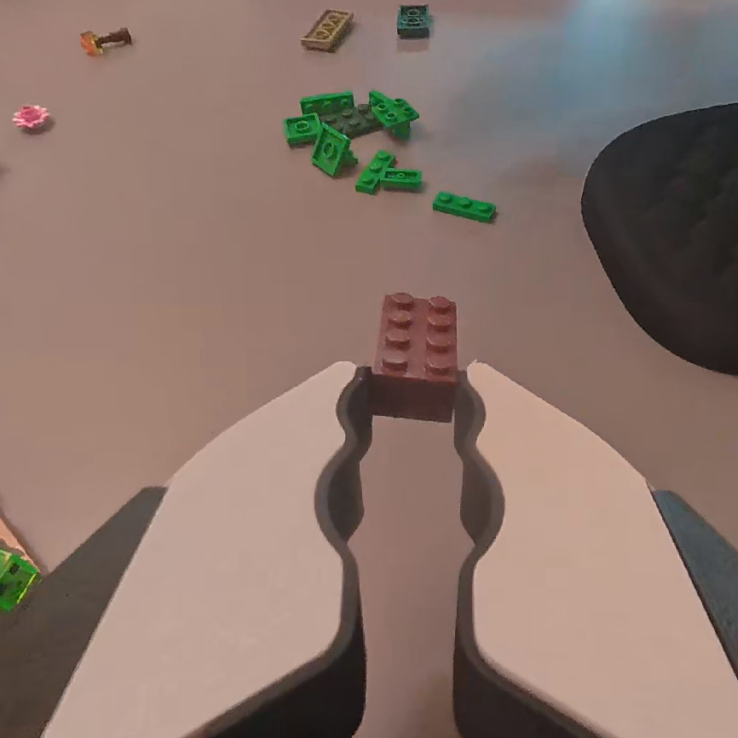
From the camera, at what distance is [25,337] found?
0.834 feet

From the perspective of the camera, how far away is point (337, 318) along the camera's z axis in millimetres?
247

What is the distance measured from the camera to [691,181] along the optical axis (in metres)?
0.25

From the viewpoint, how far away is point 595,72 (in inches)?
13.05

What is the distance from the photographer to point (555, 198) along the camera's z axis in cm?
27.7

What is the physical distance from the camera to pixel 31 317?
260 millimetres

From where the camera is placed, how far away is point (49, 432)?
22.6 cm
